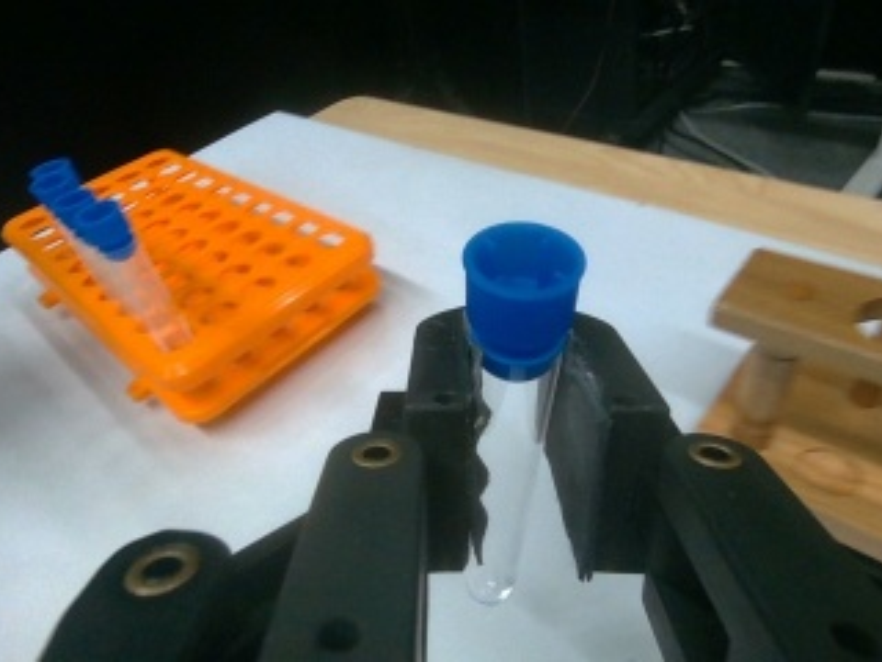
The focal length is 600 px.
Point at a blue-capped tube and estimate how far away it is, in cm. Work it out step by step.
Position in the image: (128, 277)
Edges: (89, 208), (170, 349)
Span in pixels = √((170 - 89)² + (349 - 208)²) = 163 px
Real span ≈ 6.8 cm
Depth = focal length × real span / span in pixels = 600 × 6.8 / 163 = 25.0 cm
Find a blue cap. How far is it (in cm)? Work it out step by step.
Position in the image: (100, 216)
Edges: (91, 203), (118, 257)
Span in pixels = √((118 - 91)² + (257 - 203)²) = 60 px
Real span ≈ 2.2 cm
Depth = focal length × real span / span in pixels = 600 × 2.2 / 60 = 22.0 cm
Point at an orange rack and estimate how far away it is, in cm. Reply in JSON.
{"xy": [263, 266], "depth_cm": 30.3}
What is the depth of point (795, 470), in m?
0.21
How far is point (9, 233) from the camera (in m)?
0.37
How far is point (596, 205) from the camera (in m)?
0.38
